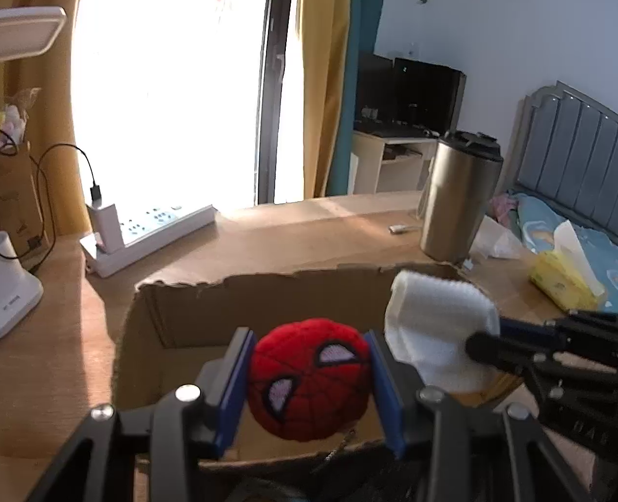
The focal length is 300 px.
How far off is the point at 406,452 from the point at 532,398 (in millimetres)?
238

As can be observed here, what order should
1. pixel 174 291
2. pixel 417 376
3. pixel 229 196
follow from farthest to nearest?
pixel 229 196 → pixel 174 291 → pixel 417 376

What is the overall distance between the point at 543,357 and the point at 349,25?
3.588 feet

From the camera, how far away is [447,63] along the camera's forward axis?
5.017ft

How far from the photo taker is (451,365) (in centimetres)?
14.8

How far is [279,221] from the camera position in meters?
0.428

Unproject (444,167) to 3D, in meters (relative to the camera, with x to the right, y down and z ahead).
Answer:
(0.158, -0.099, 0.314)

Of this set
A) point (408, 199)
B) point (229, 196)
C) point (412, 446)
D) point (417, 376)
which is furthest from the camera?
point (229, 196)

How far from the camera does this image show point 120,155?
0.947 m

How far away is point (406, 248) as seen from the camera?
39.3cm

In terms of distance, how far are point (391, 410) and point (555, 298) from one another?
383mm

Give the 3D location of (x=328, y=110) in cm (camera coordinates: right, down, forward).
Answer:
(6.6, -47.7, 93.4)

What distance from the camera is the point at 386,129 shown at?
1.333 meters

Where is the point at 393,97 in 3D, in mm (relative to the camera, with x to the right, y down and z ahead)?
(519, -947, 1615)

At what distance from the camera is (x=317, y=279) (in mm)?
217

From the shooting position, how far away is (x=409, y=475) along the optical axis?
11.2 cm

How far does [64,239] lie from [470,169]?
55.2cm

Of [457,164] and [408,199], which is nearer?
[457,164]

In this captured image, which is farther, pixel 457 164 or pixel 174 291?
pixel 457 164

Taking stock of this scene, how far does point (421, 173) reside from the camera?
5.441 ft

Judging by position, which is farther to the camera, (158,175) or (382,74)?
(382,74)

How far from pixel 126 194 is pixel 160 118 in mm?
338

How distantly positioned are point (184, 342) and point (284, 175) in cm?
117.5
